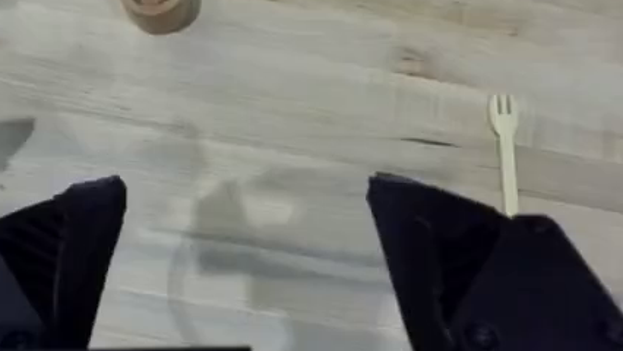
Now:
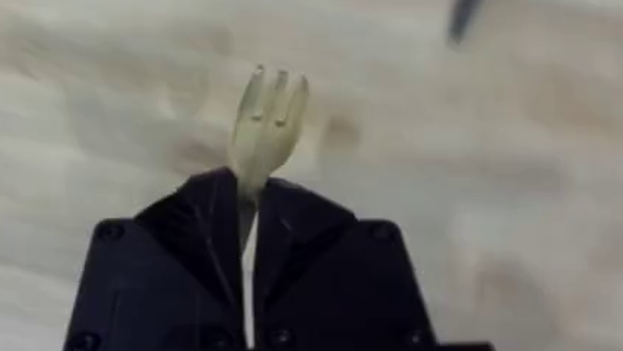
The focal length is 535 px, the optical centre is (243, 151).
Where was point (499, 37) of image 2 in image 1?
out of view
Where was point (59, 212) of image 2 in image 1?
[304, 106]
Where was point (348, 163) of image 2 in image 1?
[526, 60]
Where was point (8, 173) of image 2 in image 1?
[261, 77]
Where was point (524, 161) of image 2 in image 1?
out of view
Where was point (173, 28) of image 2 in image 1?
out of view
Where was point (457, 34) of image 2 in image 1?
out of view
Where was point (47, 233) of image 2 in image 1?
[296, 123]
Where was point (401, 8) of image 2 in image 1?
out of view
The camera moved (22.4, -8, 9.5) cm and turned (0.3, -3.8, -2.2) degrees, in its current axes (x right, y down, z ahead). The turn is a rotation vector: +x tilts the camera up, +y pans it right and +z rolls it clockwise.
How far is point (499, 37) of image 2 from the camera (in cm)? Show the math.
In image 1: out of view, so can't triangulate
Depth by eye ≈ 39.0 cm
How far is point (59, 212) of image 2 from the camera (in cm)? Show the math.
In image 1: (304, 106)
Lens distortion: small
Without the rotation = (304, 106) rotated by (-0.3, 3.8, 2.2) degrees = (342, 111)
Shift in x = 342 − 59 = 283 px
Pixels from centre = 342 − 243 = 99 px
Depth = (focal length × move right − pixels from centre × move ahead) ÷ shift = (535 × 22.4 − 99 × 9.5) ÷ 283 = (11984 − 940.5) ÷ 283 = 11043.5 ÷ 283 = 39.0 cm
